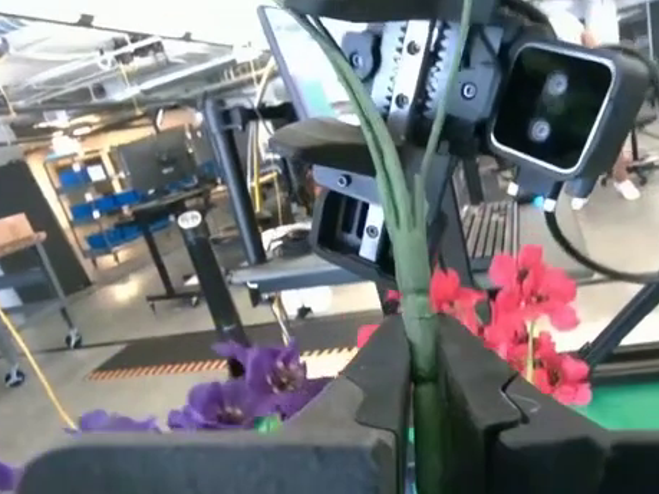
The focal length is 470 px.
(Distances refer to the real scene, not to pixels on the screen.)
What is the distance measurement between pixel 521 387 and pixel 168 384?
3056 millimetres

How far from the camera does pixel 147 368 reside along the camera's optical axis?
3160 millimetres

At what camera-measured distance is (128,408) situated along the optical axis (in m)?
2.709

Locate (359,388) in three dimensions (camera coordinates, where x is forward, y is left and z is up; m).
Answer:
(0.069, -0.005, -0.021)

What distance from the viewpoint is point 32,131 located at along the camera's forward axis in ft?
17.672

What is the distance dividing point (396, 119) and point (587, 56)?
0.071 meters

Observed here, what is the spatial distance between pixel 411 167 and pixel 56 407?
137.14 inches

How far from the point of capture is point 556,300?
205 mm

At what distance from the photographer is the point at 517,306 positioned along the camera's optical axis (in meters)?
0.217

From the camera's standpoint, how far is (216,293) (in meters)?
2.515

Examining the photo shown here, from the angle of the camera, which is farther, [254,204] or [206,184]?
[206,184]

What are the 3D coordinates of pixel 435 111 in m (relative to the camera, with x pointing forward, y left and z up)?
(0.179, -0.042, 0.053)

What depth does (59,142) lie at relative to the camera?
5362 mm

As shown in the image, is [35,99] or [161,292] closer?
[161,292]

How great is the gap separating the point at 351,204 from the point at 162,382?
2979 millimetres

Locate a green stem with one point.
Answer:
[398,207]

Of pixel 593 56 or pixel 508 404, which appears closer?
pixel 508 404

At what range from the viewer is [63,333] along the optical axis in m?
4.105
